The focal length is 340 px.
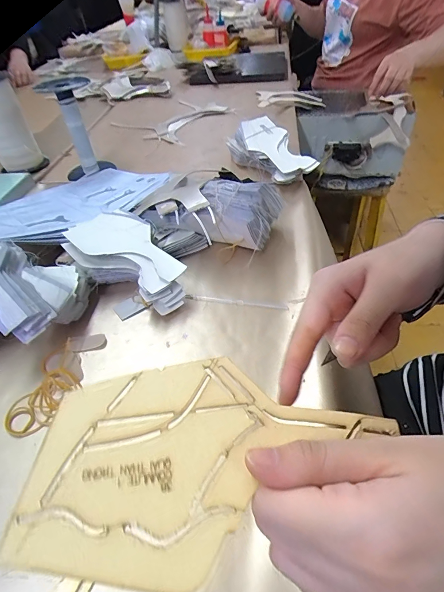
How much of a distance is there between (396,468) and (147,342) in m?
0.293

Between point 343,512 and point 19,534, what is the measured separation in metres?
0.116

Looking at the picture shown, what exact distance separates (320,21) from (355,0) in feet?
0.845

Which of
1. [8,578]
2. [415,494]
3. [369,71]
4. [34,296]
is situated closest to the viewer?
[415,494]

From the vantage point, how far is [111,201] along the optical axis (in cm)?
55.3

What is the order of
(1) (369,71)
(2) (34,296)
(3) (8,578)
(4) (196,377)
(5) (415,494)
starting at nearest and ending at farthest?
(5) (415,494) → (4) (196,377) → (3) (8,578) → (2) (34,296) → (1) (369,71)

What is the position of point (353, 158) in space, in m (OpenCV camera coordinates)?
(0.343, -0.359, 0.891)

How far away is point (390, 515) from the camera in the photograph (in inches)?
4.45

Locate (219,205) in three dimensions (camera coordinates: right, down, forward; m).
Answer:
(-0.003, -0.114, 0.430)

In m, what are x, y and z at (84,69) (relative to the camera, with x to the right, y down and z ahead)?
(-0.521, -0.855, 1.294)

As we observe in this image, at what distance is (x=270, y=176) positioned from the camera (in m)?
0.630

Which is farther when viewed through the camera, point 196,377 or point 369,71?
point 369,71

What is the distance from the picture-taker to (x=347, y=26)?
1050mm

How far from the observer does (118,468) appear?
0.140 m

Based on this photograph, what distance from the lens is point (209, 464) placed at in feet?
0.476

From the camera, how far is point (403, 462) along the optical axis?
5.15 inches

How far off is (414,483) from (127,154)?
0.790 metres

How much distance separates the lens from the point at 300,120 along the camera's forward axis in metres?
0.861

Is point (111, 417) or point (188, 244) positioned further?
point (188, 244)

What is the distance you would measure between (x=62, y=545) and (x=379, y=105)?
1.050m

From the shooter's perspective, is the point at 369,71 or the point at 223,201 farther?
the point at 369,71

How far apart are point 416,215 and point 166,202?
5.457 feet

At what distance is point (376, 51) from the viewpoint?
41.11 inches
